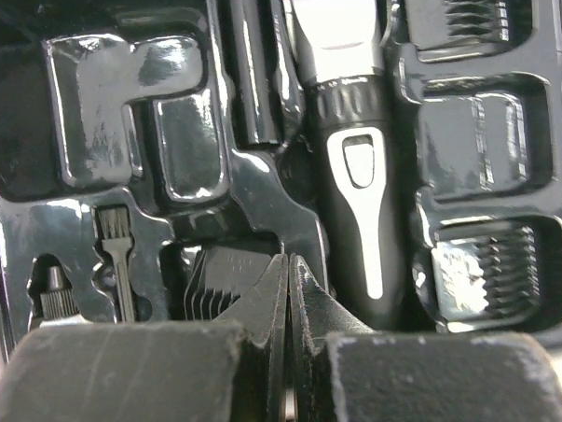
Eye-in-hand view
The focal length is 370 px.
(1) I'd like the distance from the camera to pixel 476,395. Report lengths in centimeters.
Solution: 2.9 centimeters
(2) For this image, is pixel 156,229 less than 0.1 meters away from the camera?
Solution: nope
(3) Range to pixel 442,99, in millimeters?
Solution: 159 millimeters
